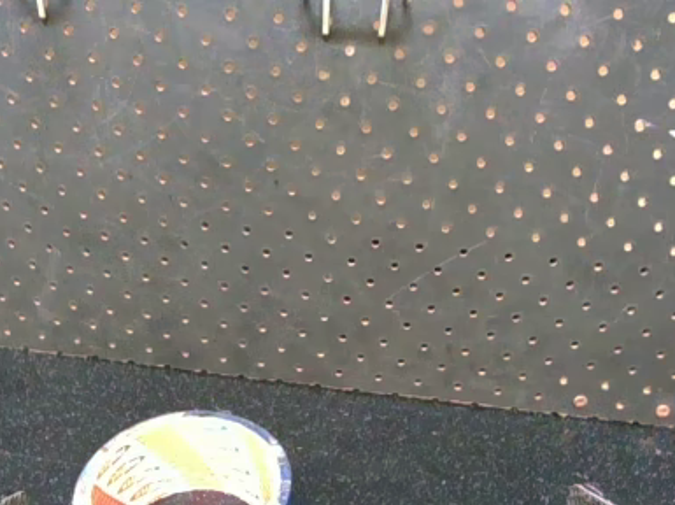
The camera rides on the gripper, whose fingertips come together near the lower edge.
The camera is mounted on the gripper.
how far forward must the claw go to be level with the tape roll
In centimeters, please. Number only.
14.9
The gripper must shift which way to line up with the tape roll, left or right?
left
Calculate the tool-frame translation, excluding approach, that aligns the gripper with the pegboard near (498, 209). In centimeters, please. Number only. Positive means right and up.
10.6, -2.2
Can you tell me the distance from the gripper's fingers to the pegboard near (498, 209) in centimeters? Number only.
26.2
